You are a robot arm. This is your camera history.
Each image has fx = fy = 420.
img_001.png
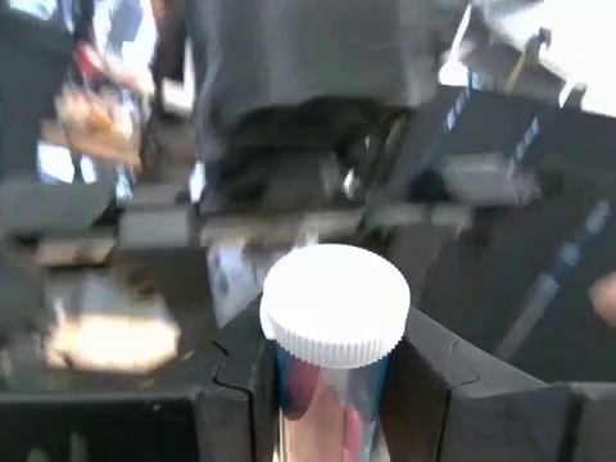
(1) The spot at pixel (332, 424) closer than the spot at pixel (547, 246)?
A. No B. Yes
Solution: B
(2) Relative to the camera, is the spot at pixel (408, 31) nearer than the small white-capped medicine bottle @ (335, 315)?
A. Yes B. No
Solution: B
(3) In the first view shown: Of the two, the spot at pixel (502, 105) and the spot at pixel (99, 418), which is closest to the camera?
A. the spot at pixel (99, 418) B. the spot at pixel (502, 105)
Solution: A
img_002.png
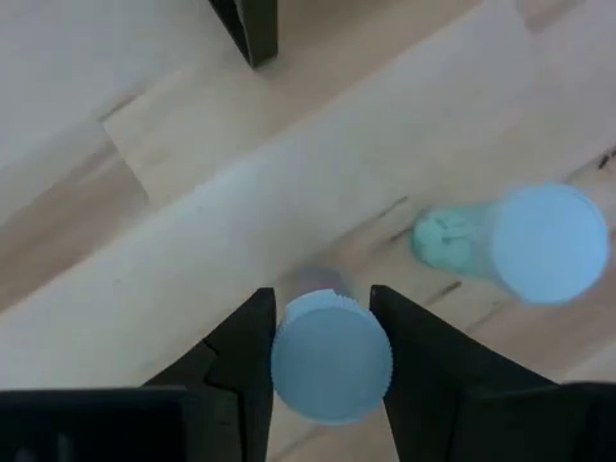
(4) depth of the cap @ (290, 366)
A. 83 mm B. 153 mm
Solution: A
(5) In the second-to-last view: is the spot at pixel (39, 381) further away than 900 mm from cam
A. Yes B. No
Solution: B
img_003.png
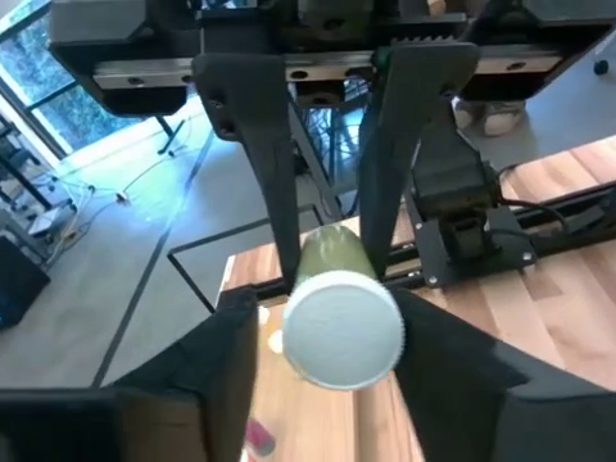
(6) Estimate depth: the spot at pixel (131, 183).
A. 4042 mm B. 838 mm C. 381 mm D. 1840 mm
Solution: A
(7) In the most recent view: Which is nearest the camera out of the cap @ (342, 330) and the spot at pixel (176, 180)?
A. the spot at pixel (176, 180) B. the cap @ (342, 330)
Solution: B
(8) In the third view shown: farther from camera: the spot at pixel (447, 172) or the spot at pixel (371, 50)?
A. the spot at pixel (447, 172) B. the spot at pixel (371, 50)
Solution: A
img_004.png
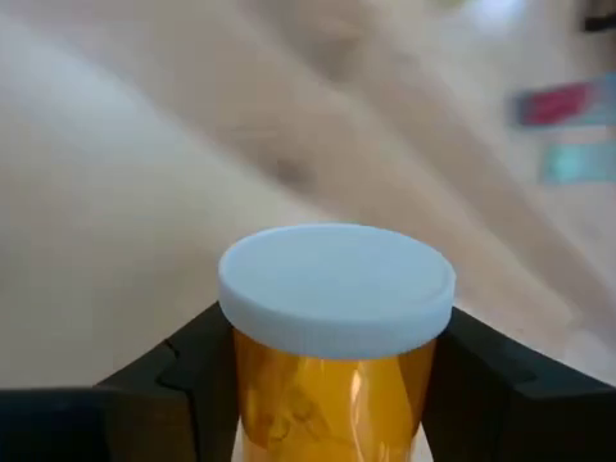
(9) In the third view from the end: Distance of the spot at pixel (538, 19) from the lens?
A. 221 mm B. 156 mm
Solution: B
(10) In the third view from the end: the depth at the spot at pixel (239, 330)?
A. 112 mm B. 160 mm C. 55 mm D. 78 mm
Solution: D
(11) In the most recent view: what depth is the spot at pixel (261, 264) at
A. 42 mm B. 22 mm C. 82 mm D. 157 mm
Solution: C
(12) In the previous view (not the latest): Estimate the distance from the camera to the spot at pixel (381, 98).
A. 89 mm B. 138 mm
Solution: B
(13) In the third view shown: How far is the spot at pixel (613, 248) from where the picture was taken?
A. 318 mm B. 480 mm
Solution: B
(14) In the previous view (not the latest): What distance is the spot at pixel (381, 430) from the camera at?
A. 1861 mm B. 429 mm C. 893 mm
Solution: B
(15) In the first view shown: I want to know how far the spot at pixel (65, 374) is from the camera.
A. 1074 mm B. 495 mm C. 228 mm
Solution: B
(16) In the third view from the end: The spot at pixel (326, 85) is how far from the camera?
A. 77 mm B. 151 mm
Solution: B
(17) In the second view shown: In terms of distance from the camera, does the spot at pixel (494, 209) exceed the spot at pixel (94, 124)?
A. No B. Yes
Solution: A
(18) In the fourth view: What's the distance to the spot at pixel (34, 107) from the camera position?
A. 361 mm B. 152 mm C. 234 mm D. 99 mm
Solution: D
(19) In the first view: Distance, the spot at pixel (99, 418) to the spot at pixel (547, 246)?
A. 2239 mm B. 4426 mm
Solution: A
